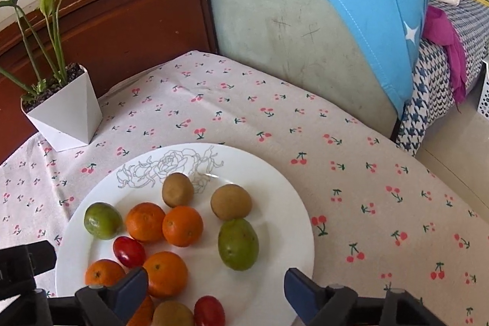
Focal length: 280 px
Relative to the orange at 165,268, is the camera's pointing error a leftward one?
no
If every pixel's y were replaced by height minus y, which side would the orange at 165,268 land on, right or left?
left
